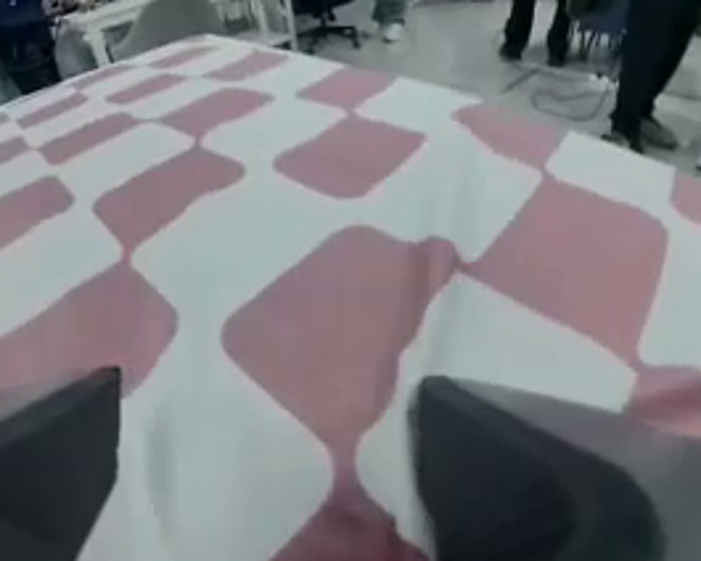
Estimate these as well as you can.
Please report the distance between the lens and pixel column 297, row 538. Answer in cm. 9.8 cm
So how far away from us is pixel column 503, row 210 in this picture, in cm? 18.6 cm
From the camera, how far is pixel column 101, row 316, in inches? 5.8 in
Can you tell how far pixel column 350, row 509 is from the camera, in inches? 4.1 in
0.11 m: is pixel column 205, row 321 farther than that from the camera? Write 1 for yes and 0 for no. 1
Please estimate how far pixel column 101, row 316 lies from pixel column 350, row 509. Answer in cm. 11.8 cm
